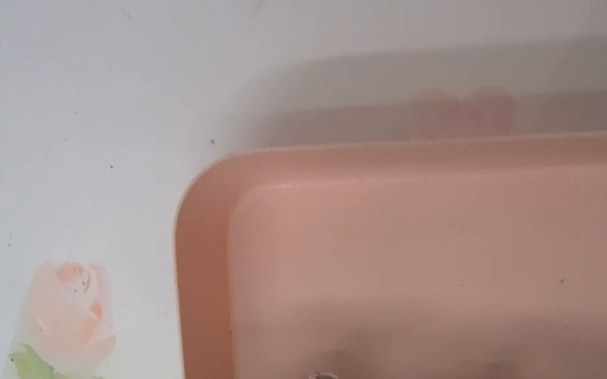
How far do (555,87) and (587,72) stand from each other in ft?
0.034

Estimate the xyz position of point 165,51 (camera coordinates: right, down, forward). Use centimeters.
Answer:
(-5.5, -4.8, 21.5)

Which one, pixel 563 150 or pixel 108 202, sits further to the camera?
pixel 108 202

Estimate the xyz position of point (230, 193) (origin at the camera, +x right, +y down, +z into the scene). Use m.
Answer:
(-0.029, 0.003, 0.205)

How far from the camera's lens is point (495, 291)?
19.7 centimetres

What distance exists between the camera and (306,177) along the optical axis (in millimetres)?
205

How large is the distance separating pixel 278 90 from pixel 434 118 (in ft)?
0.192

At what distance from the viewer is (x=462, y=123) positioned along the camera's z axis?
20.2 centimetres

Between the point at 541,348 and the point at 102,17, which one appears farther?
the point at 102,17

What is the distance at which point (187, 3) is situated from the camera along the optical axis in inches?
8.42

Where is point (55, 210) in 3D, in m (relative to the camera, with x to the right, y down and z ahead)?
(-0.107, 0.009, 0.221)

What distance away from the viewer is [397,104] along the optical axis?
205 millimetres

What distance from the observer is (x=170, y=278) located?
215 millimetres

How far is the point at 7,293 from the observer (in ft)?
0.733

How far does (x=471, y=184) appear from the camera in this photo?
199 mm

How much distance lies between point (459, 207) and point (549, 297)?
0.147 feet

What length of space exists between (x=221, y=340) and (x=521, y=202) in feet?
0.397

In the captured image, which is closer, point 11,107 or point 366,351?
point 366,351

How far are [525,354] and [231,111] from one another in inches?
5.57

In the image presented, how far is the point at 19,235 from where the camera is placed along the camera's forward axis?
0.223 m
